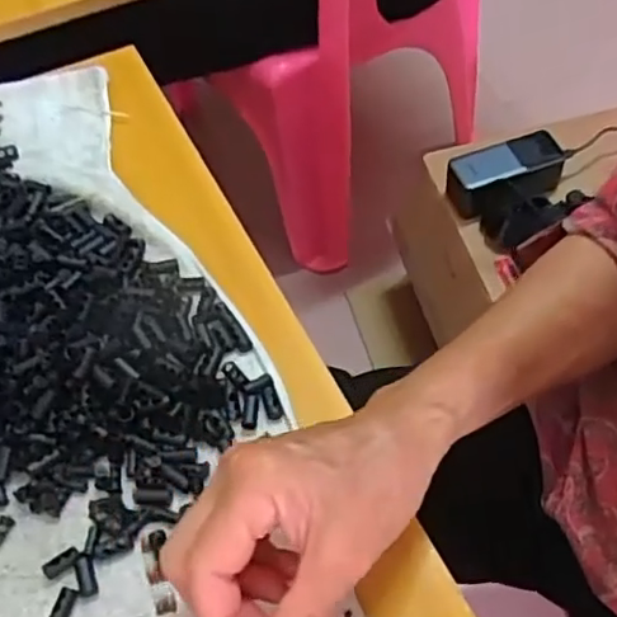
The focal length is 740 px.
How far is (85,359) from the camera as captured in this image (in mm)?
418

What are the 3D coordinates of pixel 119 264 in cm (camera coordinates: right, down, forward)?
(-11.6, -2.5, 48.4)

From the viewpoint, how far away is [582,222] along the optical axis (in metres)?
0.41

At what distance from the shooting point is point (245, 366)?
452mm

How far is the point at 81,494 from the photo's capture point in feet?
1.35

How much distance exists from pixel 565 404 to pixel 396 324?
582 millimetres

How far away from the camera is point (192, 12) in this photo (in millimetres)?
885

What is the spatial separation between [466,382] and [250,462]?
109 mm

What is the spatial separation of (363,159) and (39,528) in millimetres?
739

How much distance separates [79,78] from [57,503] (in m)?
0.34

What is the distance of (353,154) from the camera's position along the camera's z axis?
1015mm

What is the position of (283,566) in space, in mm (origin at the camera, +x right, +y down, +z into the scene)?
(-10, 116, 326)

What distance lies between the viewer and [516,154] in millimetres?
841

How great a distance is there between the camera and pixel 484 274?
0.84 meters

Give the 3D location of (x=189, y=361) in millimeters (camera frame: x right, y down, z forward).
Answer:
(-67, 32, 438)

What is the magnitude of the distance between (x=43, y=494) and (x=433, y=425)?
21.8 centimetres

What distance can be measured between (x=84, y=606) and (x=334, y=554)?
0.528 ft

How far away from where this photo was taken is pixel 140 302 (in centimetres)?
46.3
